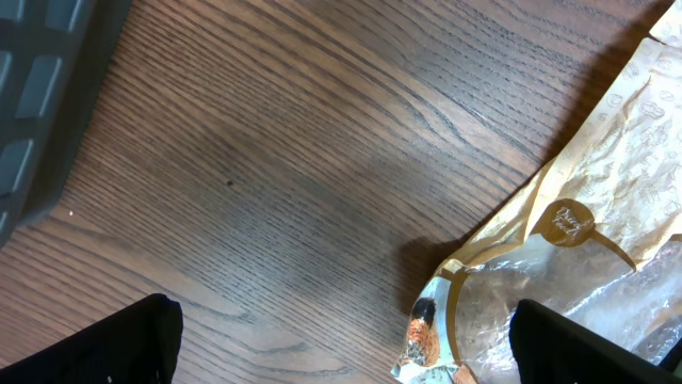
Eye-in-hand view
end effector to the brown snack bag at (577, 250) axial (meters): 0.061
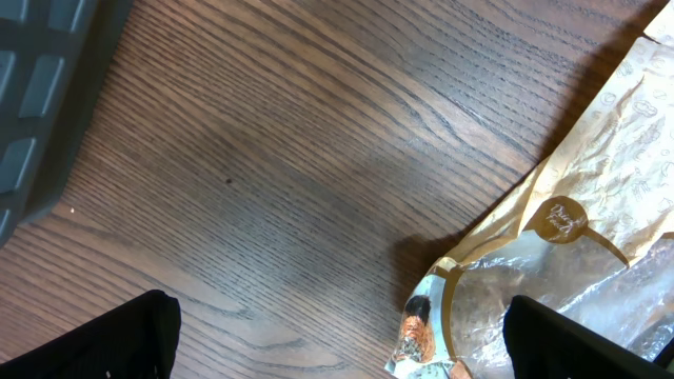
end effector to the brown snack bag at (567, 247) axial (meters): 0.061
